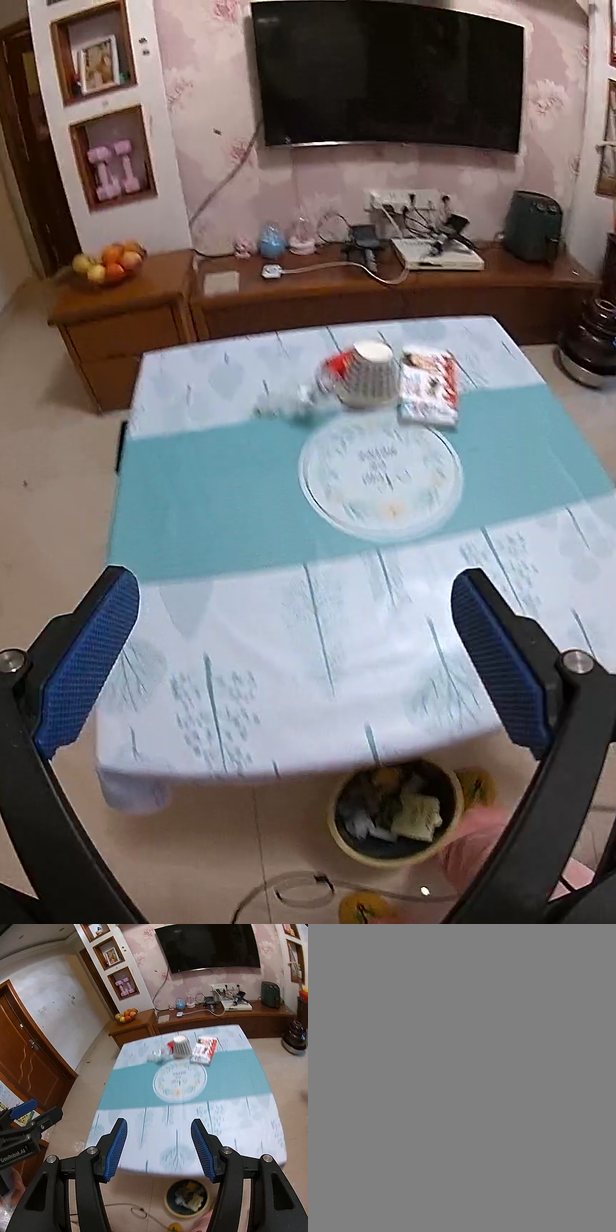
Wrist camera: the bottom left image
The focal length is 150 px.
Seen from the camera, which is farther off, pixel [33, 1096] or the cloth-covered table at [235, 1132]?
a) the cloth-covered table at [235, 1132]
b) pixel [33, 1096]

b) pixel [33, 1096]

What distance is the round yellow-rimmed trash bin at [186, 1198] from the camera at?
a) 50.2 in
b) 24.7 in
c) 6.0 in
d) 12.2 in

b) 24.7 in

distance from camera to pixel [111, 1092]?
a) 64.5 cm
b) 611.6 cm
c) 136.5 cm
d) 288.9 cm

a) 64.5 cm

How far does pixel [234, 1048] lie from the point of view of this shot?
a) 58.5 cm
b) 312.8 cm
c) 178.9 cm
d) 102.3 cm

a) 58.5 cm

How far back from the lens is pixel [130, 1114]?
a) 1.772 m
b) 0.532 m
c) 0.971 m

b) 0.532 m

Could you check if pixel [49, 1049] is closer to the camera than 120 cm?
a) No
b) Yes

a) No

